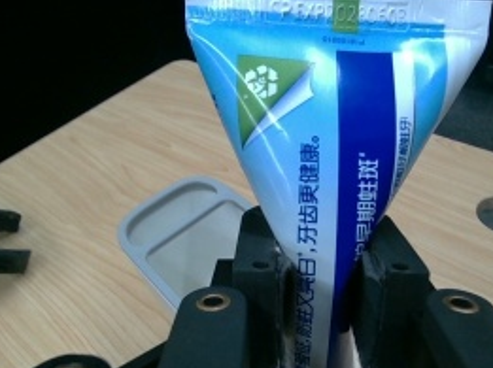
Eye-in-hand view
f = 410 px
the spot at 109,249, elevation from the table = 0.0 centimetres
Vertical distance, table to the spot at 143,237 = 10.7 centimetres
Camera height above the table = 29.7 centimetres
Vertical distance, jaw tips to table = 20.7 centimetres
